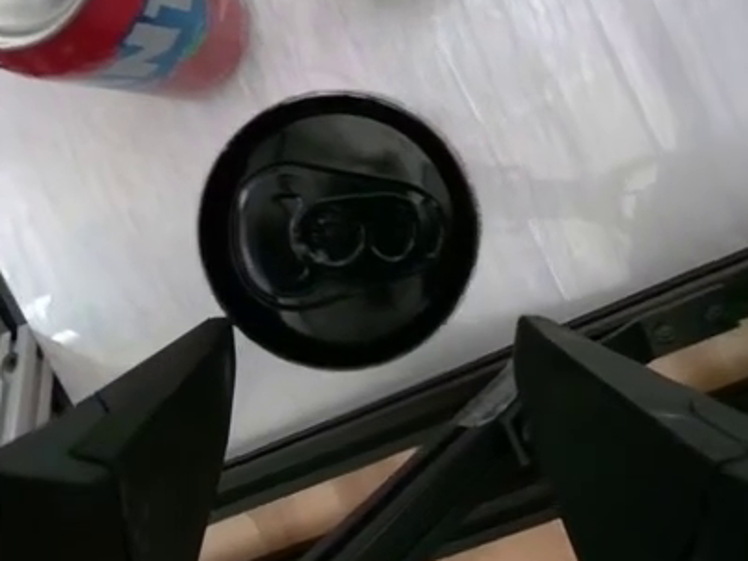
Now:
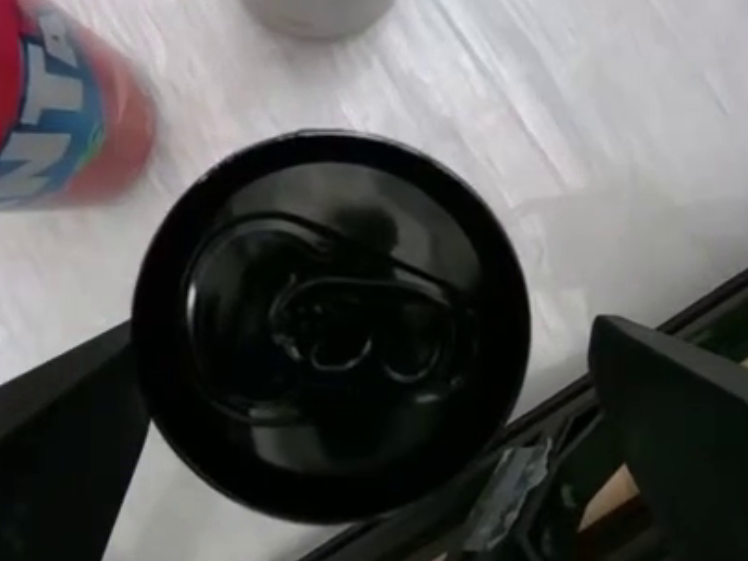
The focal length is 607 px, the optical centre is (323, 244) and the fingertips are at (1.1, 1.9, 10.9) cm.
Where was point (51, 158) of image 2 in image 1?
[162, 48]
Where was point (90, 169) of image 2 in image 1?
[190, 63]
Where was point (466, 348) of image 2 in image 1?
[436, 232]
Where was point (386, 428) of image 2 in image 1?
[382, 302]
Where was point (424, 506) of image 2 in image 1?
[444, 391]
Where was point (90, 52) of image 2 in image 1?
out of view
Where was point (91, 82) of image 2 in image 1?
out of view
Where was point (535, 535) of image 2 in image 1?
[517, 425]
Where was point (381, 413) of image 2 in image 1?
[376, 289]
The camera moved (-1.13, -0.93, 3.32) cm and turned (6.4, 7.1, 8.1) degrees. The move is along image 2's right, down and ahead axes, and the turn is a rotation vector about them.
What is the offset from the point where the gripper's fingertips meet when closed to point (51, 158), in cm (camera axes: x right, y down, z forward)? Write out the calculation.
Same point in image 1: (162, 48)
Lens distortion: small, but the shift is too small to rely on once the turn is undone
Estimated depth ≈ 15.2 cm
Right of the camera = (x - centre x) × depth / focal length = (51 - 323) × 15.2 / 607 = -6.8 cm
Down from the camera = (y - centre y) × depth / focal length = (158 - 244) × 15.2 / 607 = -2.2 cm
From the fingertips = (right, down, depth) - fingertips = (-6.8, -2.2, 15.2) - (1.1, 1.9, 10.9) = (-7.9, -4.1, 4.3) cm
If I closed now, would that point be between the fingertips? no
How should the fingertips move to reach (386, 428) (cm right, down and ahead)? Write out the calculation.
Same point in image 1: (382, 302)
Lens distortion: small
With the camera's turn undone = (382, 302) rotated by (-6.4, -7.1, -8.1) degrees = (320, 367)
Parallax in x = 320 - 386 = -66 px
Pixels from centre = 320 - 323 = -3 px
Depth = (focal length × move right - pixels from centre × move ahead) / parallax = (607 × (-1.13) - (-3) × 3.32) / (-66) = (-685.91 - (-9.96)) / (-66) = -675.95 / (-66) = 10.2 cm
Right of the camera = (x - centre x) × depth / focal length = (386 - 323) × 10.2 / 607 = 1.1 cm
Down from the camera = (y - centre y) × depth / focal length = (428 - 244) × 10.2 / 607 = 3.1 cm
From the fingertips = (right, down, depth) - fingertips = (1.1, 3.1, 10.2) - (1.1, 1.9, 10.9) = (0.0, 1.2, -0.7) cm
If I closed now, would that point be between the fingertips? yes
